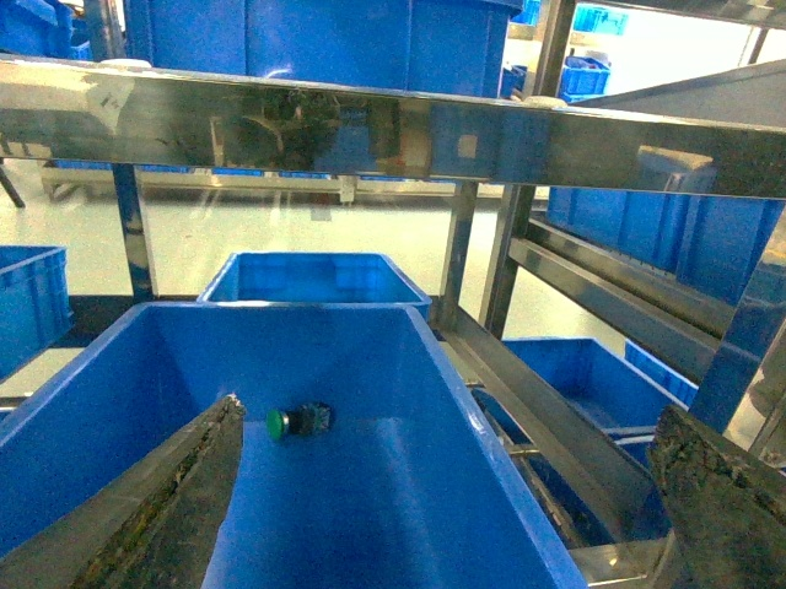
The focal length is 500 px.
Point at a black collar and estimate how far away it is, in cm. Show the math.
Pixel: (297, 421)
Edges: (266, 428), (332, 415)
Span in the image = sqrt((332 - 266)**2 + (428 - 415)**2) = 67 px
Actual span ~ 8.3 cm
Depth = focal length * actual span / span in the image = 500 * 8.3 / 67 = 61.9 cm
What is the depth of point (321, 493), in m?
0.546
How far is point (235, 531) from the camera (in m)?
0.483
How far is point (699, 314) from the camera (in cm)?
60.9
